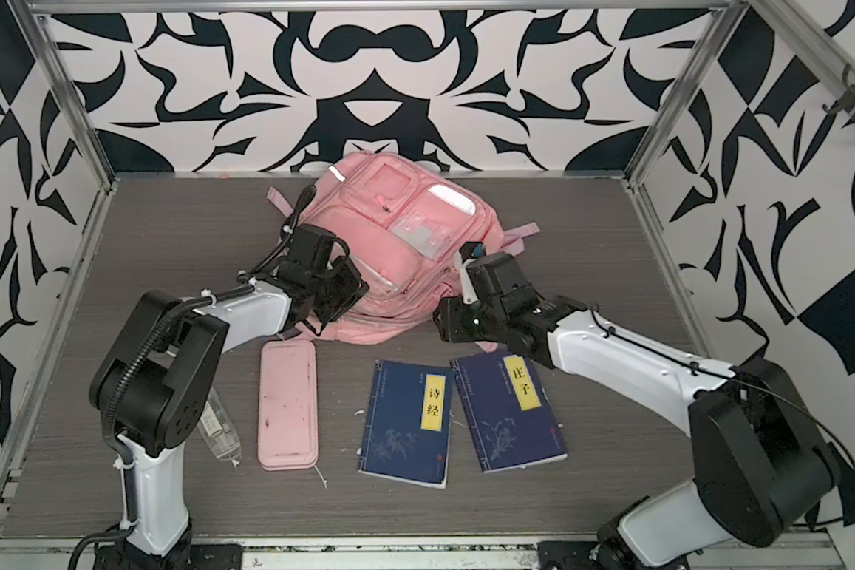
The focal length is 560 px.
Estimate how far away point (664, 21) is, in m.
1.011
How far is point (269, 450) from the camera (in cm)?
84.0
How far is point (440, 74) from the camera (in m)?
1.097
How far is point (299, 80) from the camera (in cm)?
111.3
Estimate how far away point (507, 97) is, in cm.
114.8
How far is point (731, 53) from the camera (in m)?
1.016
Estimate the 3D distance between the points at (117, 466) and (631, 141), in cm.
117.3
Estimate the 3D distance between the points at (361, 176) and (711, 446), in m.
0.821
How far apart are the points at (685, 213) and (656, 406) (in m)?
0.743
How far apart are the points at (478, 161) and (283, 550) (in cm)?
87.5
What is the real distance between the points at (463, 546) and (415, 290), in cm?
40.0
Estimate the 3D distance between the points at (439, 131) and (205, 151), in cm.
51.2
